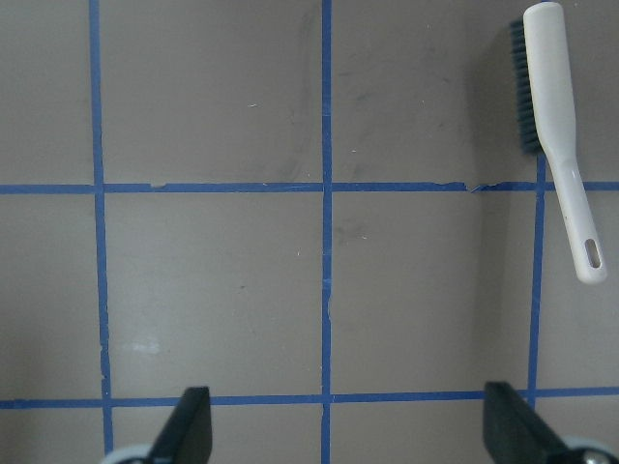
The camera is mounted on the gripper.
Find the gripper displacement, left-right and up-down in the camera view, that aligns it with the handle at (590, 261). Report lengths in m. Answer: Right: 0.248 meters, then up: 0.004 meters.
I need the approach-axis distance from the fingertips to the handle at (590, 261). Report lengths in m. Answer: 0.265 meters.
